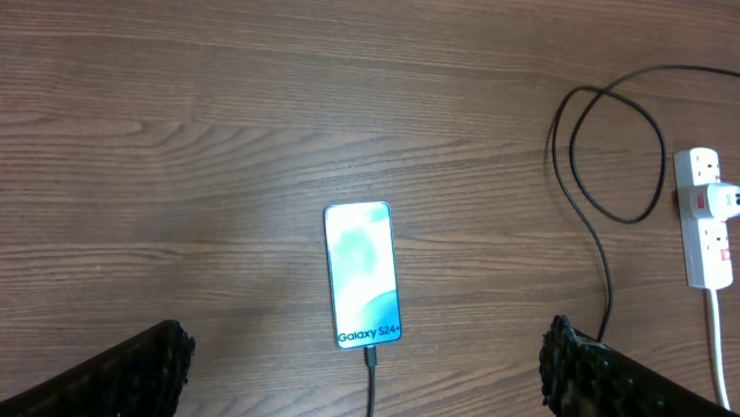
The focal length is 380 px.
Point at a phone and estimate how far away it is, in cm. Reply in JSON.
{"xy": [359, 225], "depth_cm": 42.4}
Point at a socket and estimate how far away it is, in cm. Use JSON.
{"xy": [695, 161], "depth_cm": 54.8}
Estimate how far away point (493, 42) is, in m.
0.502
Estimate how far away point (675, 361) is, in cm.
54.2
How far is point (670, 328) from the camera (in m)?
0.544
